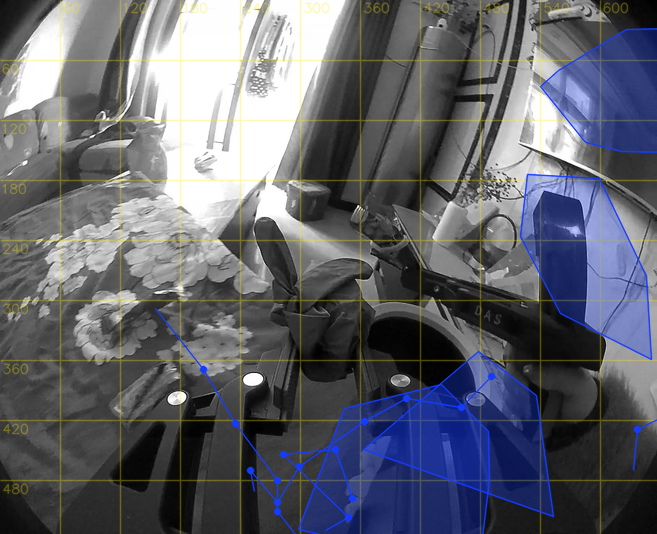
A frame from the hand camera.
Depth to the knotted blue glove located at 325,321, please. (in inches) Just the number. 3.9
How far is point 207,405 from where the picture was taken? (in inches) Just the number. 2.6
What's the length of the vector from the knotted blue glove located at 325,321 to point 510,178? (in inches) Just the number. 43.9
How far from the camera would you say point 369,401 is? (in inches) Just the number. 2.8
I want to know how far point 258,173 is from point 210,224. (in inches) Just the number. 27.0
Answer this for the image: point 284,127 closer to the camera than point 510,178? no
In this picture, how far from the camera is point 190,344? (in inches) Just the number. 8.7
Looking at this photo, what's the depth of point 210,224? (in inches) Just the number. 27.7
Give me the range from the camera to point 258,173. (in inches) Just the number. 50.1
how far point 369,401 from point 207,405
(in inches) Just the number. 2.0
